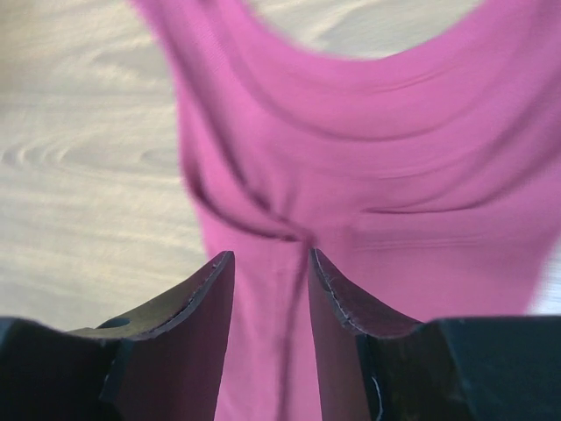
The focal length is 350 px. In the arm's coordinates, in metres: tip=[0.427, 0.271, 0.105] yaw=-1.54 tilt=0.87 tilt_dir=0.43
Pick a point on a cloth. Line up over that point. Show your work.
Cloth: pixel (409, 164)
Going straight down, the gripper lands at: (323, 233)
Gap right in the image ≈ 0.050 m
Gap up in the image ≈ 0.040 m
Image right, in the arm's axes = (cos(yaw), sin(yaw)) = (cos(-1.54), sin(-1.54)) = (0.031, -1.000)
Image up, in the arm's axes = (-sin(yaw), cos(yaw)) = (1.000, 0.031)
Move = gap right · image right + gap up · image up = 0.050 · (0.031, -1.000) + 0.040 · (1.000, 0.031) = (0.042, -0.049) m
Target = tip + move = (0.427, 0.271) + (0.042, -0.049) = (0.469, 0.222) m
Length of the move = √(0.042² + (-0.049)²) = 0.065 m
Lined up to begin with (within 0.02 m)? 0.065 ≥ 0.02, so no
